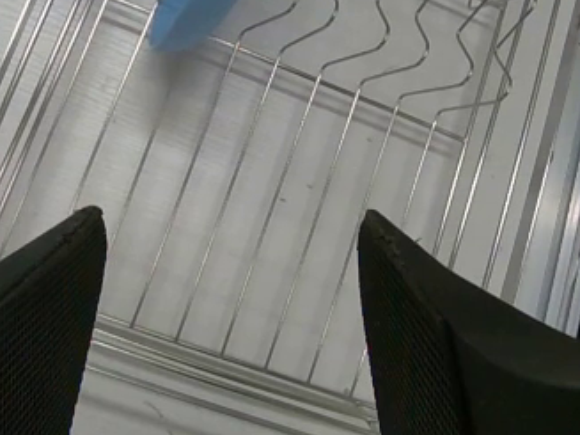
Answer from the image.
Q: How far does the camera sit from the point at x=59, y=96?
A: 45.3 cm or so.
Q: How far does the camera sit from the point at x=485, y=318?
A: 9.2 cm or so.
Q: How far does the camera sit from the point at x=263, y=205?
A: 48.3 cm or so.
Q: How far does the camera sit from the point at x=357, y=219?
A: 49.9 cm or so.
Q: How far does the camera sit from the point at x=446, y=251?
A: 51.5 cm or so.
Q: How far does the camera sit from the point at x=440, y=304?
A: 9.6 cm or so.
